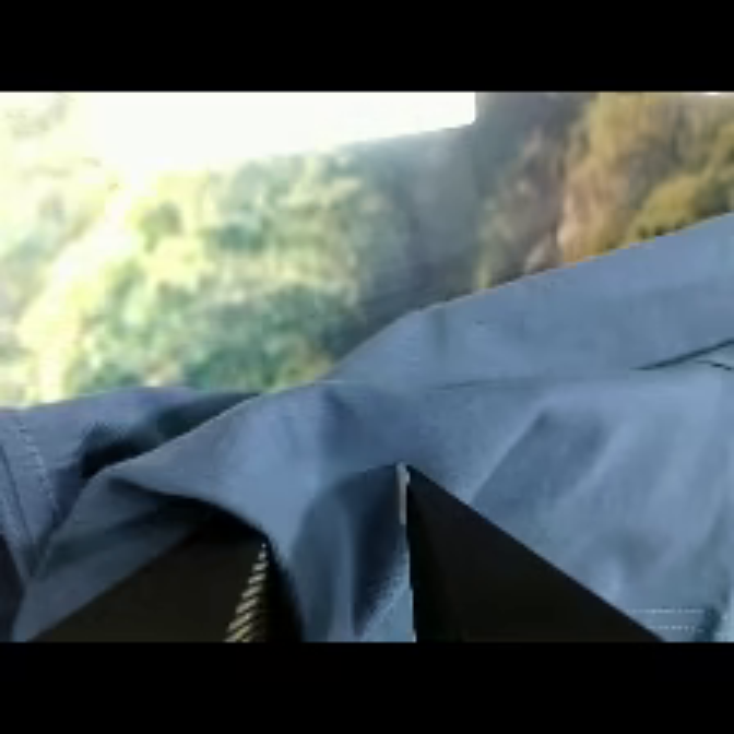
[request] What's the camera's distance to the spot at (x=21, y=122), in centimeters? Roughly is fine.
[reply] Depth: 17 cm.
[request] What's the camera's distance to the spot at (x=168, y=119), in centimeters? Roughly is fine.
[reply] Depth: 19 cm.
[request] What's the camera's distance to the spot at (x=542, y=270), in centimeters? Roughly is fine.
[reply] Depth: 24 cm.
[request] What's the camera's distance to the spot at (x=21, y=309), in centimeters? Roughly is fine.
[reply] Depth: 18 cm.
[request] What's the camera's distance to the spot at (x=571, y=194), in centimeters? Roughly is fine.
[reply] Depth: 24 cm.
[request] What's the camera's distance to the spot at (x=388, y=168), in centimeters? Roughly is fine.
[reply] Depth: 21 cm.
